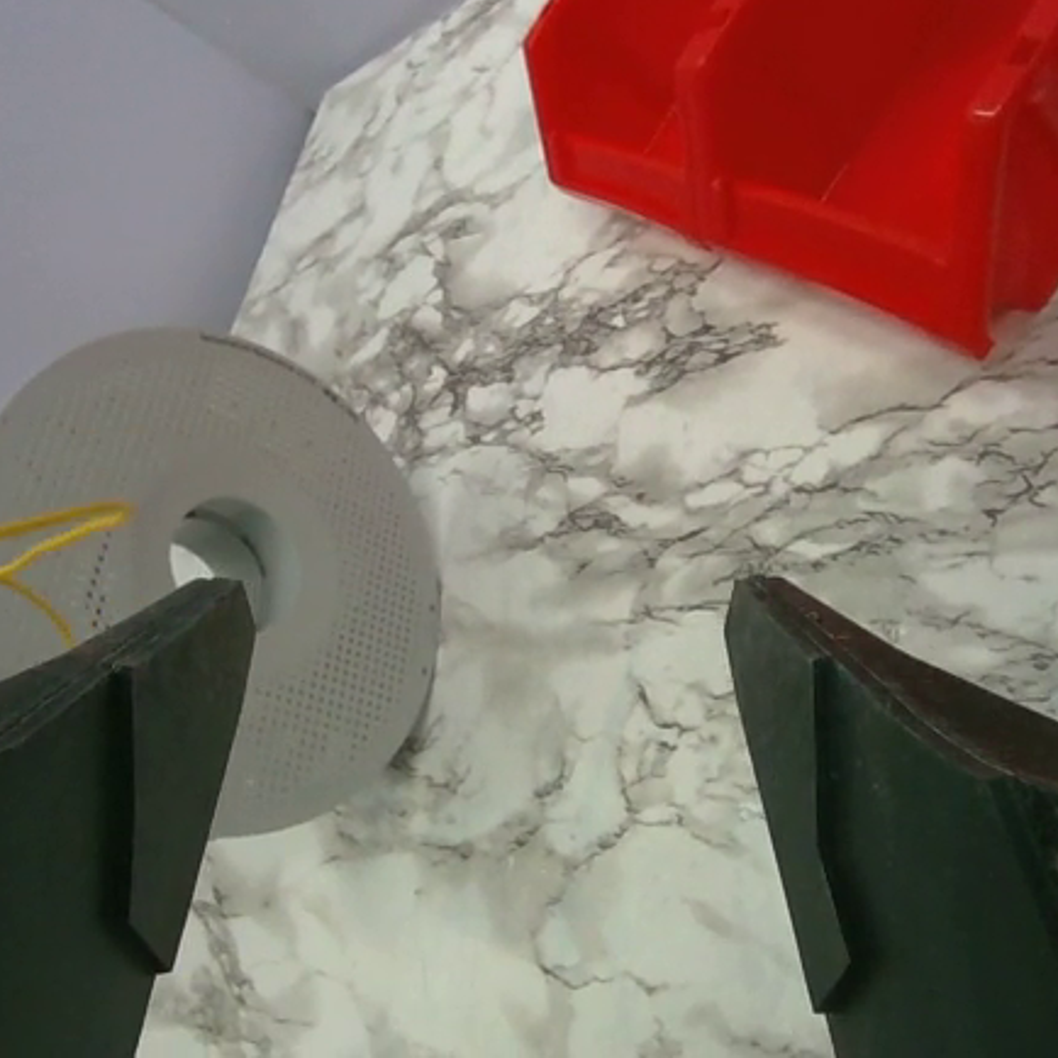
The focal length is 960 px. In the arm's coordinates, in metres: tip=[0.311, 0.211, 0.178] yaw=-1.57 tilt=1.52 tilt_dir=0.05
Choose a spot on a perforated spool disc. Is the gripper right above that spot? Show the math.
Perforated spool disc: at (203, 498)
Spot straight below the gripper: (959, 815)
Gap right in the picture ≈ -0.204 m
Gap up in the picture ≈ 0.139 m
Picture right, in the arm's axes = (cos(yaw), sin(yaw)) = (cos(-1.57), sin(-1.57)) = (0.001, -1.000)
Picture up, in the arm's axes = (-sin(yaw), cos(yaw)) = (1.000, 0.001)
Move = gap right × picture right + gap up × picture up = -0.204 × (0.001, -1.000) + 0.139 × (1.000, 0.001) = (0.139, 0.204) m
Goal = tip + move = (0.311, 0.211) + (0.139, 0.204) = (0.450, 0.415) m
Distance to move = √(0.139² + 0.204²) = 0.247 m
Lined up (within 0.02 m)? 0.247 ≥ 0.02, so no
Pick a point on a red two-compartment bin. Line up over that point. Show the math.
Red two-compartment bin: at (886, 59)
Spot straight below the gripper: (959, 815)
Gap right in the picture ≈ 0.057 m, after correcting for the viewing angle (in raw pixels, the point is left of the landing spot)
Gap up in the picture ≈ 0.244 m
Picture right, in the arm's axes = (cos(yaw), sin(yaw)) = (cos(-1.57), sin(-1.57)) = (0.001, -1.000)
Picture up, in the arm's axes = (-sin(yaw), cos(yaw)) = (1.000, 0.001)
Move = gap right × picture right + gap up × picture up = 0.057 × (0.001, -1.000) + 0.244 × (1.000, 0.001) = (0.244, -0.057) m
Goal = tip + move = (0.311, 0.211) + (0.244, -0.057) = (0.555, 0.154) m
Distance to move = √(0.244² + (-0.057)²) = 0.251 m
Lined up to begin with (within 0.02 m)? 0.251 ≥ 0.02, so no
